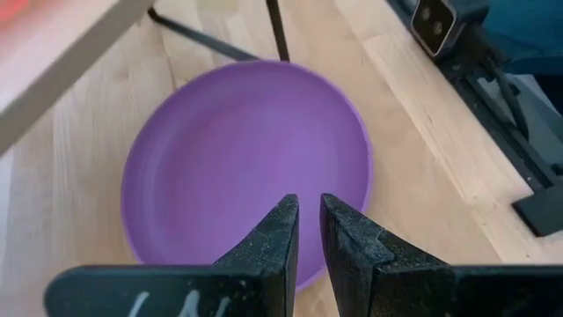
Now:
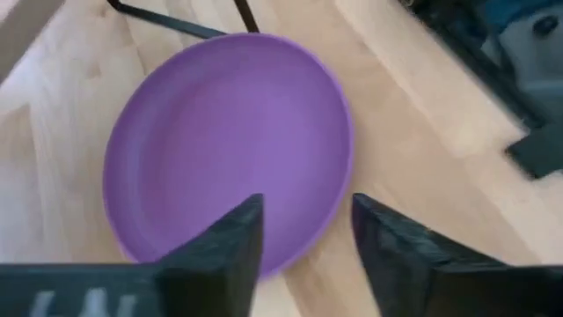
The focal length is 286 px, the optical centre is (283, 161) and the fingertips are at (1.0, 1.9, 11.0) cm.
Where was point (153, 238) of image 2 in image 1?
[163, 244]
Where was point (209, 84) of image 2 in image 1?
[235, 105]
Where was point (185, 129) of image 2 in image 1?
[205, 146]
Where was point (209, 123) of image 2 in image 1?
[230, 143]
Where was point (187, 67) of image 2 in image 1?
[215, 87]
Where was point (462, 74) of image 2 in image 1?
[477, 125]
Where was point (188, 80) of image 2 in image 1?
[215, 98]
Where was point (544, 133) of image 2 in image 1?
[549, 194]
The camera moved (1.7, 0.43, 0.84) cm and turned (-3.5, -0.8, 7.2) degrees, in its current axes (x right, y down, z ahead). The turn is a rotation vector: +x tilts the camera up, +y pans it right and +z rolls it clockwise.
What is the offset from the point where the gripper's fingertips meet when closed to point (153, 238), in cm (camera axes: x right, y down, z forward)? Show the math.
Same point in image 1: (163, 244)
Lens distortion: small
With the camera's turn undone = (163, 244) rotated by (3.5, 0.8, -7.2) degrees = (180, 239)
Disparity in x = 180 - 153 = 27 px
Pixels from centre = 180 - 283 = -103 px
Depth = (focal length * move right - pixels from centre * move ahead) / disparity = (286 * 1.7 - (-103) * 0.84) / 27 = (486.2 - (-86.52)) / 27 = 572.72 / 27 = 21.2 cm
Right of the camera = (x - centre x) * depth / focal length = (153 - 283) * 21.2 / 286 = -9.6 cm
Down from the camera = (y - centre y) * depth / focal length = (238 - 161) * 21.2 / 286 = 5.7 cm
Offset = (right, down, depth) - fingertips = (-9.6, 5.7, 21.2) - (1.0, 1.9, 11.0) = (-10.6, 3.8, 10.2) cm
Would the fingertips close on that exact spot? no
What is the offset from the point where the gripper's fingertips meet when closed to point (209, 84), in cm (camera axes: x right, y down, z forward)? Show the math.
Same point in image 1: (235, 105)
Lens distortion: small
With the camera's turn undone = (235, 105) rotated by (3.5, 0.8, -7.2) degrees = (231, 93)
Disparity in x = 231 - 209 = 22 px
Pixels from centre = 231 - 283 = -52 px
Depth = (focal length * move right - pixels from centre * move ahead) / disparity = (286 * 1.7 - (-52) * 0.84) / 22 = (486.2 - (-43.68)) / 22 = 529.88 / 22 = 24.1 cm
Right of the camera = (x - centre x) * depth / focal length = (209 - 283) * 24.1 / 286 = -6.2 cm
Down from the camera = (y - centre y) * depth / focal length = (84 - 161) * 24.1 / 286 = -6.5 cm
Offset = (right, down, depth) - fingertips = (-6.2, -6.5, 24.1) - (1.0, 1.9, 11.0) = (-7.2, -8.4, 13.1) cm
Would the fingertips close on that exact spot? no
